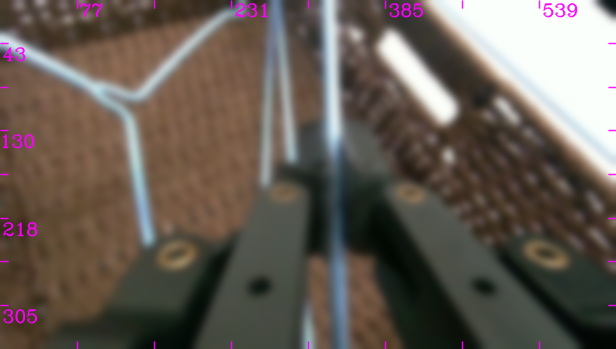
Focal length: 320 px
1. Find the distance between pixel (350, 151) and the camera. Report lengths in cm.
9.4 cm.
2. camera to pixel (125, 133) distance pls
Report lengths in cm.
22.0 cm.
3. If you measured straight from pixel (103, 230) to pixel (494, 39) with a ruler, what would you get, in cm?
46.2 cm.
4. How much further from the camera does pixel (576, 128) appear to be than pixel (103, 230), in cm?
16.8 cm.
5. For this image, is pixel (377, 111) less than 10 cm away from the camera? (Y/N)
N.
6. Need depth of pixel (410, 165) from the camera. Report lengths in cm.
24.3 cm.
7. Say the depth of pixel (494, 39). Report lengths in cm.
39.6 cm.
